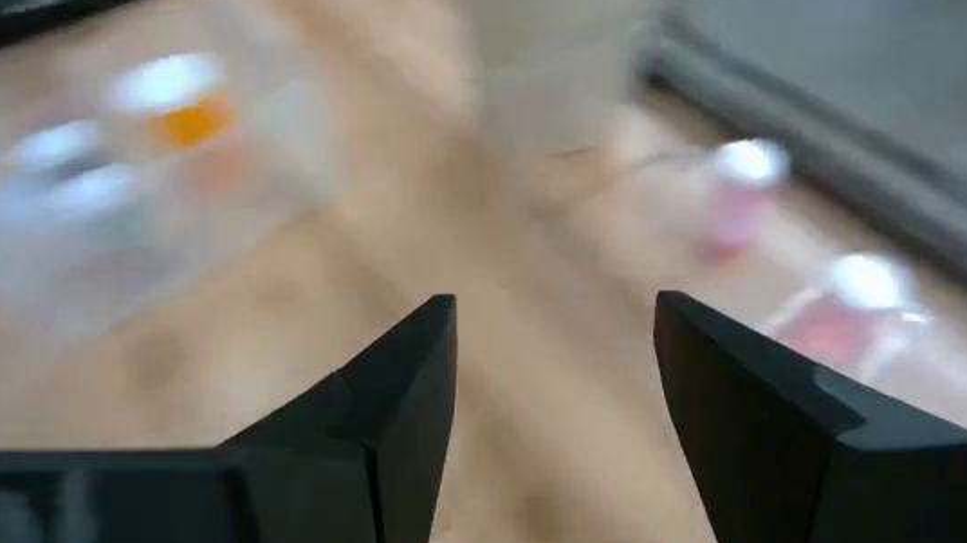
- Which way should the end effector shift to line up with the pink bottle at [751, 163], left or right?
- It's right for the pink bottle at [751, 163].
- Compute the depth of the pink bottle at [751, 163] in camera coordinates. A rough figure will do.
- 27 centimeters from the camera.
